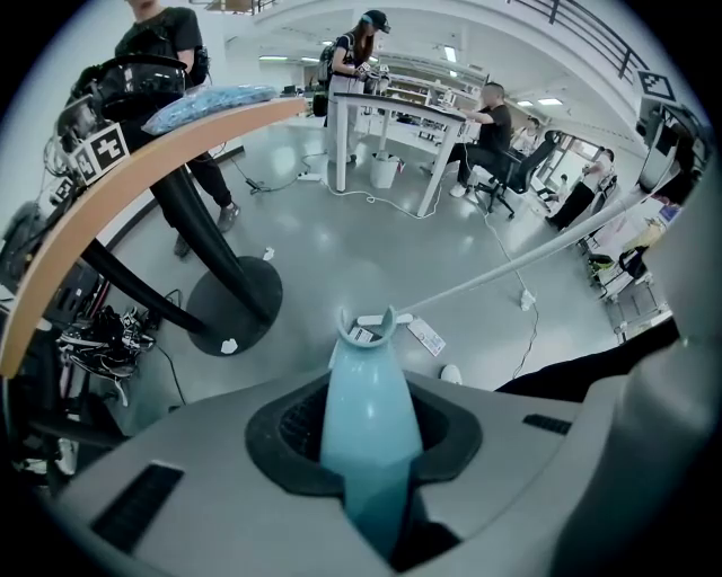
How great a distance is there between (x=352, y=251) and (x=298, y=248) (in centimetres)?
33.6

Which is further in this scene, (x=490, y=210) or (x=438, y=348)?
(x=490, y=210)

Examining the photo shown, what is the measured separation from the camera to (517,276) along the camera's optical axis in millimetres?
1107

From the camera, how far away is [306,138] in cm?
230.2

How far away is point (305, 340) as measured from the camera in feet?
2.41

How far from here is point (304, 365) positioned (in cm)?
67.9

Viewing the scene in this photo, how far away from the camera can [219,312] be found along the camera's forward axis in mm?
733

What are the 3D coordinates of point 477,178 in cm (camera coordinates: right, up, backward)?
(188.3, 172.3, -212.9)

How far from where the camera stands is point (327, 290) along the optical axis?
2.883ft

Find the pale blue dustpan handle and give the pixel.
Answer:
[369,411]

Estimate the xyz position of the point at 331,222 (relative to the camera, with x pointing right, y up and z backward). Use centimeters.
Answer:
(-20.3, 45.2, -115.5)

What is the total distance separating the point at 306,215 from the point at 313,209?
0.10 meters

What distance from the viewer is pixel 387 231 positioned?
1.17 meters

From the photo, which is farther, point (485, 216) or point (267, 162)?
point (267, 162)

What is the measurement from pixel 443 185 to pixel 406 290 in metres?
1.68

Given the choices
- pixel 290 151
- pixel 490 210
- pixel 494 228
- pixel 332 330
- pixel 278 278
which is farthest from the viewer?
pixel 290 151

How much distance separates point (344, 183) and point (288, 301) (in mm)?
1140

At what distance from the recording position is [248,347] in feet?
2.23
